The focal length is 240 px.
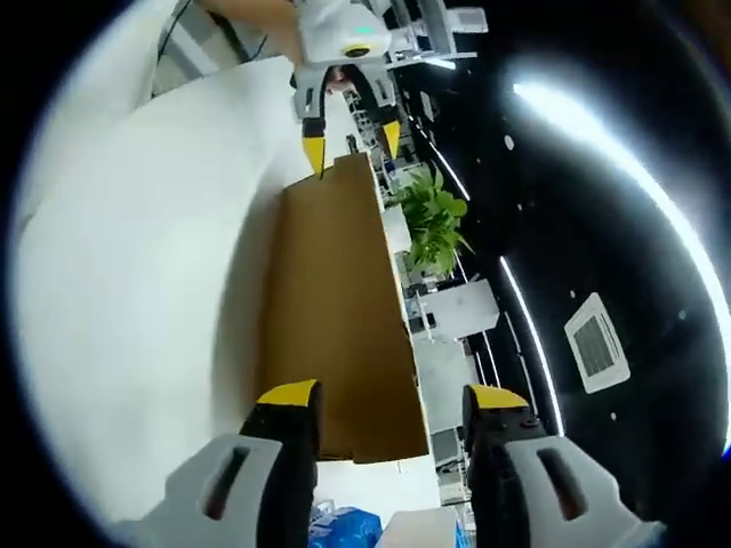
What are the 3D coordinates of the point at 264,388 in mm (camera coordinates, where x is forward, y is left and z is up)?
(148, 89, -82)

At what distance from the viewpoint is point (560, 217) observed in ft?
7.22

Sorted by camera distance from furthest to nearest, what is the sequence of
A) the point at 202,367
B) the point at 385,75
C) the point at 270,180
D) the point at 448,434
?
1. the point at 448,434
2. the point at 270,180
3. the point at 385,75
4. the point at 202,367

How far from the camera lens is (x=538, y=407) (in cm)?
366.1

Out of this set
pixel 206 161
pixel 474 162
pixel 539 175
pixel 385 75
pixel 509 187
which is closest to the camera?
pixel 206 161

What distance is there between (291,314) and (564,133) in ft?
9.08

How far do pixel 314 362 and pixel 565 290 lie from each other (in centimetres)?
323.0

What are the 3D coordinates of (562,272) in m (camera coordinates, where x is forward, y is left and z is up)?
(2.398, -2.206, 0.074)

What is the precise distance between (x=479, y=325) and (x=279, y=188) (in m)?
6.08

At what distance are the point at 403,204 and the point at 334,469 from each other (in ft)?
2.44

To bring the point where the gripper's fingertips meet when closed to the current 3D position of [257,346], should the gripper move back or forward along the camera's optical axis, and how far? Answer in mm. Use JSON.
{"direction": "forward", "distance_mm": 34}

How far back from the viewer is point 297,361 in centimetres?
14.4

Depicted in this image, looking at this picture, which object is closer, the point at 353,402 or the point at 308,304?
the point at 353,402

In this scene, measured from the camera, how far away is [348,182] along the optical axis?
0.23m

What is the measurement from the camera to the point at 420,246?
76.8 cm

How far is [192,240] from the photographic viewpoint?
0.395ft

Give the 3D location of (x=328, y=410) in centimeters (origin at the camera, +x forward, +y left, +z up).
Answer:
(12.0, 3.2, -7.5)

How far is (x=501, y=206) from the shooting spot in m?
3.64

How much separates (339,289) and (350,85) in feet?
0.76

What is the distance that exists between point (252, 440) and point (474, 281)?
6.13m

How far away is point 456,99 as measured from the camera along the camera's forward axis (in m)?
3.53

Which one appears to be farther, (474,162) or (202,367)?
(474,162)

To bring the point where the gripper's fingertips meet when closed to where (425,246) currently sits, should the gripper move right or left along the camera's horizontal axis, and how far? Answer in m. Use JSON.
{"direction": "right", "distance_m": 0.122}

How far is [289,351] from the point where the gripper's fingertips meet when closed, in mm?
83

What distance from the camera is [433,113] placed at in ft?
14.94

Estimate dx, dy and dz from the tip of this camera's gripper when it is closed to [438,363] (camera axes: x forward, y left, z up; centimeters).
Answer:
(101.4, -25.6, -37.6)

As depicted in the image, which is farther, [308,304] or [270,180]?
[270,180]
